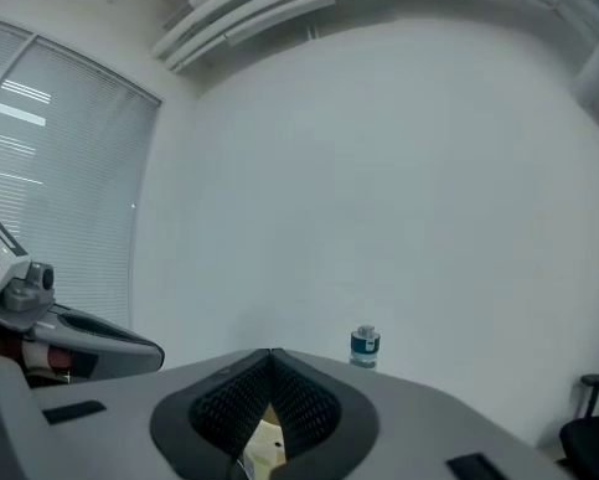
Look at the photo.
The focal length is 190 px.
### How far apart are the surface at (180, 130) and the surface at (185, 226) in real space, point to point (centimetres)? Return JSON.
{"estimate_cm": 81.5}

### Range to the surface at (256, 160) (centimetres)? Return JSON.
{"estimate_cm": 94.3}

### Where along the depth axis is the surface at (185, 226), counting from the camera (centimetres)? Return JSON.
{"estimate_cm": 104.5}

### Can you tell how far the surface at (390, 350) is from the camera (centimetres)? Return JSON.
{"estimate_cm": 61.3}

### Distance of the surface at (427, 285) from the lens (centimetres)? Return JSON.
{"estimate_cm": 61.2}

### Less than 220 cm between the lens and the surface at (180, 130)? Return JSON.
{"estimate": true}

